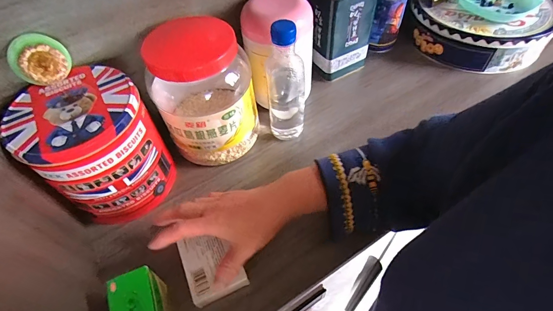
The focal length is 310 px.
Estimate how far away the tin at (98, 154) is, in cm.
42.1
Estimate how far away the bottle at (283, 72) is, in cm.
46.1
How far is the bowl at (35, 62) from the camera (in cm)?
37.4
